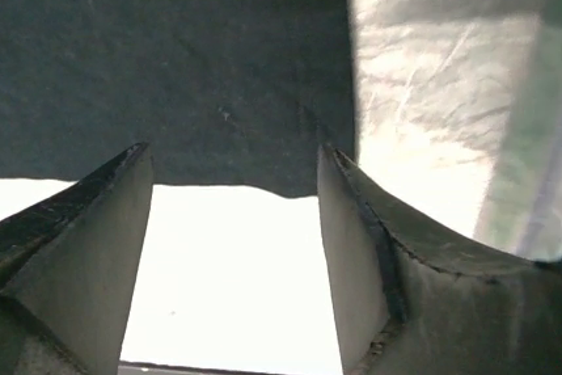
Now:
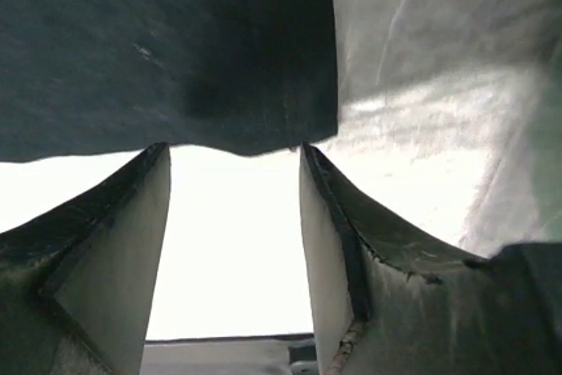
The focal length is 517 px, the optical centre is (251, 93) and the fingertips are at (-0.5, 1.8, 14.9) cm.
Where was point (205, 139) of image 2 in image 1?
[258, 181]
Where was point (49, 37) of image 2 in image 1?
[165, 99]
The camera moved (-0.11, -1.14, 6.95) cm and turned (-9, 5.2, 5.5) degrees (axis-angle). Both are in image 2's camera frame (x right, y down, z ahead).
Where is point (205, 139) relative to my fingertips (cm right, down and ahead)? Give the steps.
In image 1: (258, 181)
Lens distortion: small
Corrected for the turn = (258, 181) rotated by (9, -5.2, -5.5) degrees = (216, 100)
Disparity in y = 100 − 139 = -39 px
Pixels from centre = 100 − 93 = 7 px
Depth = (focal length × move down − pixels from centre × move ahead) / disparity = (517 × (-1.14) − 7 × 6.95) / (-39) = (-589.38 − 48.65) / (-39) = -638.03 / (-39) = 16.4 cm
Right of the camera = (x − centre x) × depth / focal length = (205 − 251) × 16.4 / 517 = -1.5 cm
Down from the camera = (y − centre y) × depth / focal length = (139 − 93) × 16.4 / 517 = 1.5 cm
Offset = (right, down, depth) − fingertips = (-1.5, 1.5, 16.4) − (-0.5, 1.8, 14.9) = (-1.0, -0.3, 1.5) cm
Between the fingers? maybe
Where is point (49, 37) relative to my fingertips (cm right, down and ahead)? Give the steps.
In image 1: (165, 99)
Lens distortion: small
Corrected for the turn = (165, 99) rotated by (9, -5.2, -5.5) degrees = (112, 27)
Disparity in x = 112 − 49 = 63 px
Pixels from centre = 112 − 251 = -139 px
Depth = (focal length × move right − pixels from centre × move ahead) / disparity = (517 × (-0.11) − (-139) × 6.95) / 63 = (-56.87 − (-966.05)) / 63 = 909.18 / 63 = 14.4 cm
Right of the camera = (x − centre x) × depth / focal length = (49 − 251) × 14.4 / 517 = -5.6 cm
Down from the camera = (y − centre y) × depth / focal length = (37 − 93) × 14.4 / 517 = -1.6 cm
Offset = (right, down, depth) − fingertips = (-5.6, -1.6, 14.4) − (-0.5, 1.8, 14.9) = (-5.1, -3.4, -0.5) cm
Between the fingers? no
